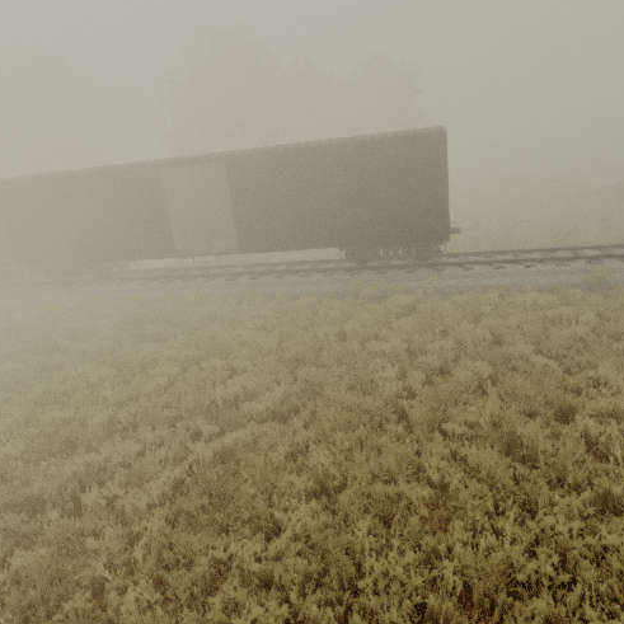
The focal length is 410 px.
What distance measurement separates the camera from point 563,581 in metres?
4.55

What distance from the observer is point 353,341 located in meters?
10.1

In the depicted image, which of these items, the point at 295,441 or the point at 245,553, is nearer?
the point at 245,553

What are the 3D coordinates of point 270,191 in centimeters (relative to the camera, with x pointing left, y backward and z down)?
(151, -1479, -450)

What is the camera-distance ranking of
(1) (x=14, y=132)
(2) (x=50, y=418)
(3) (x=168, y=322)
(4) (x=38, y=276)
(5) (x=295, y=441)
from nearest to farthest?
(5) (x=295, y=441) < (2) (x=50, y=418) < (3) (x=168, y=322) < (4) (x=38, y=276) < (1) (x=14, y=132)

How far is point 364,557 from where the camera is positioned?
4.97 metres

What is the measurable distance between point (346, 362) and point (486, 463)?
4.15 meters

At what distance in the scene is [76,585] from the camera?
17.4 feet

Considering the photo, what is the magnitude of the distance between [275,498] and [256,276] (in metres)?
12.1

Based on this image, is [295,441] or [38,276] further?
[38,276]

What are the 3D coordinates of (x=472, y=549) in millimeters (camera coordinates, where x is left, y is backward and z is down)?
(-1932, -4998, 2815)

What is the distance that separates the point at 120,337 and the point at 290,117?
3044cm

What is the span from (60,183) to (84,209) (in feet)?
4.54

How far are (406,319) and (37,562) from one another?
327 inches

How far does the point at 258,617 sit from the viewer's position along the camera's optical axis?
4295mm

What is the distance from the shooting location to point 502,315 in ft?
35.2

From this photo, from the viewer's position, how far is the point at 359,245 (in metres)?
14.7

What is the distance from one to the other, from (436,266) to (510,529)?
11.2 meters

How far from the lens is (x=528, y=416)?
694 centimetres

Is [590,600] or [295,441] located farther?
[295,441]

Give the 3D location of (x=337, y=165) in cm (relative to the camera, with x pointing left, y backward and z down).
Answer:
(-92, -1389, -518)

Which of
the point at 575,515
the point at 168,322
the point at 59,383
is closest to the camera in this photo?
the point at 575,515

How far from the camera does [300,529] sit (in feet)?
16.9
